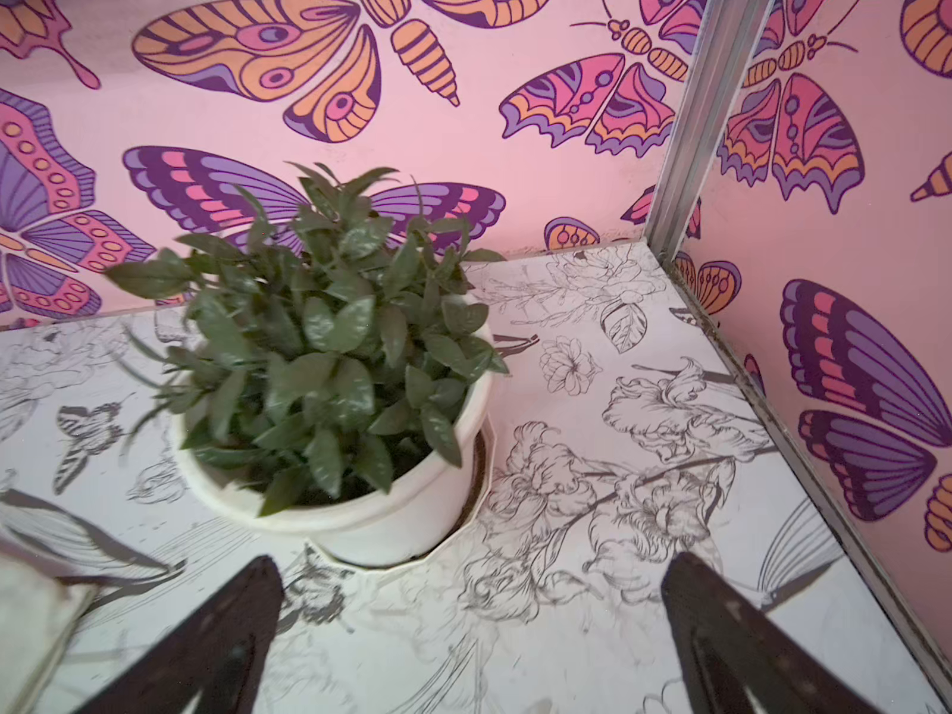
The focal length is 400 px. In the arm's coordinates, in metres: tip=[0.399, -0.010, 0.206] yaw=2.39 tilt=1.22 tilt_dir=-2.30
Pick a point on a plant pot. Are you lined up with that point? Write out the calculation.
Plant pot: pixel (363, 522)
Spot straight below the gripper: (499, 684)
Error right in the picture ≈ -0.050 m
Error up in the picture ≈ 0.038 m
Picture right, in the arm's axes = (cos(yaw), sin(yaw)) = (cos(2.39), sin(2.39)) = (-0.731, 0.683)
Picture up, in the arm's axes = (-sin(yaw), cos(yaw)) = (-0.683, -0.731)
Move = error right * picture right + error up * picture up = -0.050 * (-0.731, 0.683) + 0.038 * (-0.683, -0.731) = (0.011, -0.062) m
Target = tip + move = (0.399, -0.010) + (0.011, -0.062) = (0.410, -0.072) m
Distance to move = sqrt(0.011^2 + (-0.062)^2) = 0.063 m
Lined up (within 0.02 m)? 0.063 >= 0.02, so no
